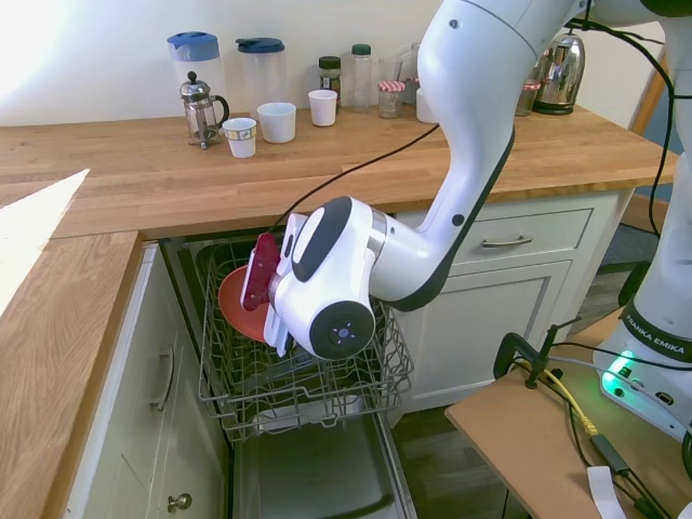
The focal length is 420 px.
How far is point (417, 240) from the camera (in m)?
0.489
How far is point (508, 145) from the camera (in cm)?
42.9
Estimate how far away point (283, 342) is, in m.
0.584
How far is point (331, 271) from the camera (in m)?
0.433
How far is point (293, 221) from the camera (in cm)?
58.6
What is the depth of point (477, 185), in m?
0.448
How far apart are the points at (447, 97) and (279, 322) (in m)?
0.360
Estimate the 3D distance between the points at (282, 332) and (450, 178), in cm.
30.5
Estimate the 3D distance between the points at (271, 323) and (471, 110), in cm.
39.5
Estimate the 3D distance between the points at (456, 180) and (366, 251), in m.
0.132
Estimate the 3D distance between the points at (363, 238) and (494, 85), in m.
0.190
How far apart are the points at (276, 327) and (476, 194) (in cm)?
31.9
